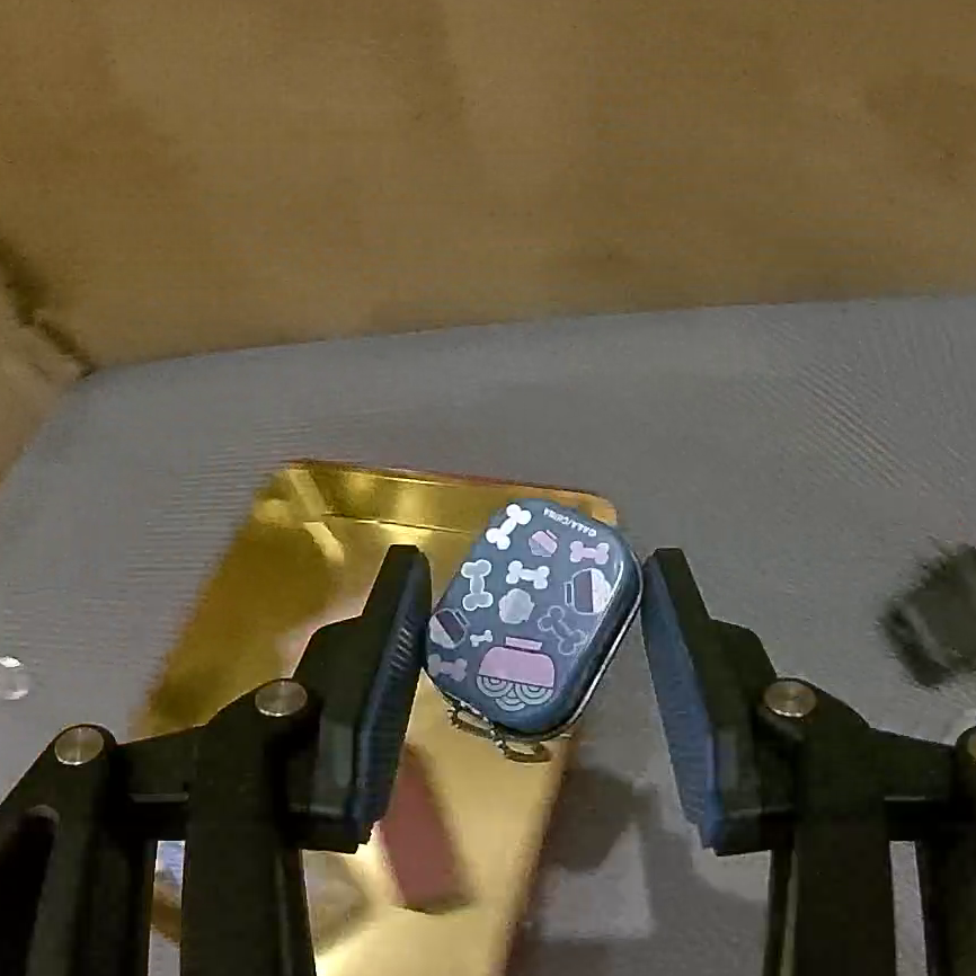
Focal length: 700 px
How far apart are the tin near 533,617 and the box near 361,955 in real space, point to point?
a. 40.1 centimeters
b. 22.4 centimeters
Answer:
b.
The tin near 533,617: how wide?
a. 1.7 centimeters
b. 1.0 centimeters
c. 3.1 centimeters
d. 0.5 centimeters
Answer:
c.
Guess how far the tin near 533,617 is from the lens.
a. 11.1 centimeters
b. 23.8 centimeters
c. 16.3 centimeters
Answer:
a.
